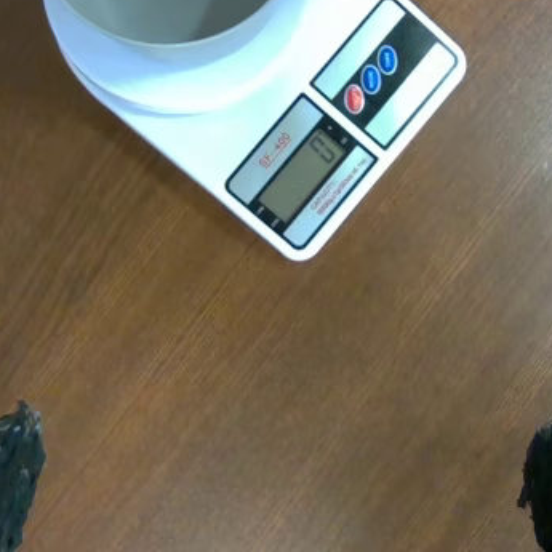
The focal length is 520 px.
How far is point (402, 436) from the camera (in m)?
0.29
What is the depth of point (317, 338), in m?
0.30
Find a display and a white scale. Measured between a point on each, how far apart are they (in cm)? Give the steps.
Display: pixel (317, 157), depth ≈ 28.5 cm
White scale: pixel (311, 104), depth ≈ 28.4 cm
Offset in the image plane ≈ 2.9 cm
Depth offset = 28.5 - 28.4 = 0.1 cm
Straight-line distance = √(offset in the image plane² + depth offset²) = √(2.9² + 0.1²) = 2.9 cm
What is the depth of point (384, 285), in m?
0.30
